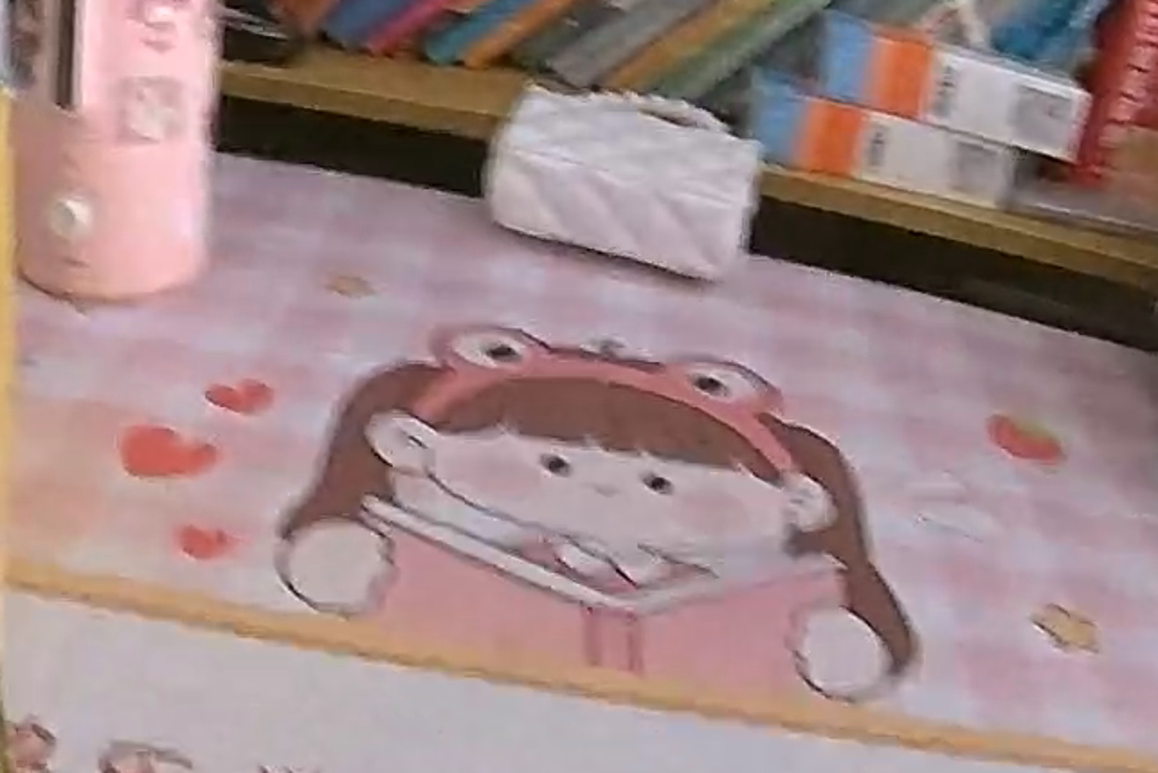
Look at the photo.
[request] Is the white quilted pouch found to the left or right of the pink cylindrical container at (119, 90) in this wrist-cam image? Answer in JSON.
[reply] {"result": "right"}
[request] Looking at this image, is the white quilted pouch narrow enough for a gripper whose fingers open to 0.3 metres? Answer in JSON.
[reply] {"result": true}
